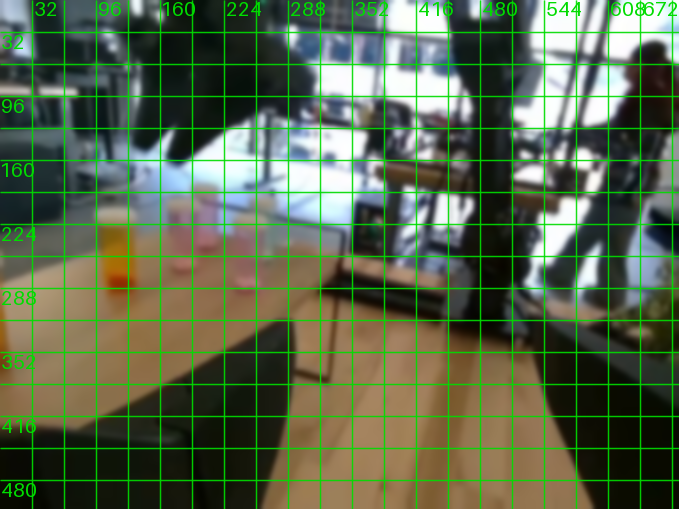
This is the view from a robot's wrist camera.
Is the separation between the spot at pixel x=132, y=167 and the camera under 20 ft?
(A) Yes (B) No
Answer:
(A)
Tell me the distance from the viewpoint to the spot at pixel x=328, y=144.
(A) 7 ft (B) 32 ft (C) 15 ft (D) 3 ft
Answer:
(C)
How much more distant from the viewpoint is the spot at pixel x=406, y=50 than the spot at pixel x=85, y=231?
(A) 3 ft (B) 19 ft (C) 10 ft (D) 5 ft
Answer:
(A)
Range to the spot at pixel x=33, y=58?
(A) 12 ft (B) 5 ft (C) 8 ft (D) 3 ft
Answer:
(A)
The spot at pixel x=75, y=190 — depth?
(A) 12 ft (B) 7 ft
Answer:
(A)
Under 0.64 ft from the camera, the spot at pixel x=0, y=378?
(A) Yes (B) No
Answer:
(B)
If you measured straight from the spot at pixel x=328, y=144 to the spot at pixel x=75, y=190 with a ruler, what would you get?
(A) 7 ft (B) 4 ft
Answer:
(A)
